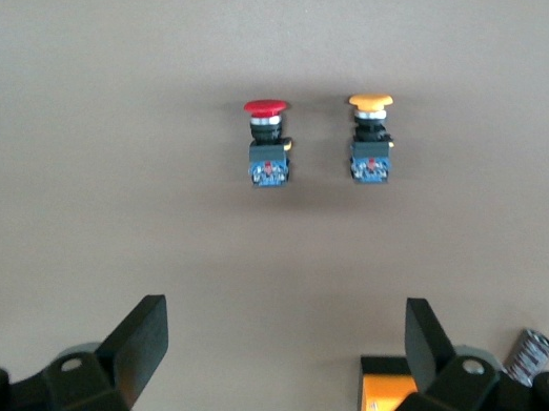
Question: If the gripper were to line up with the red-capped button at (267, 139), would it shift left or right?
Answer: Left.

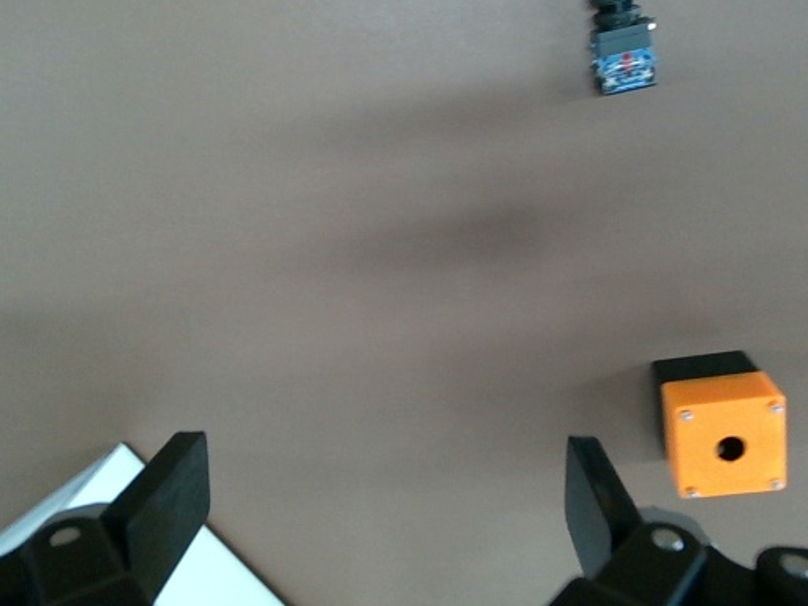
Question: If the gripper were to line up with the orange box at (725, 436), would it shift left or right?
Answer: Right.

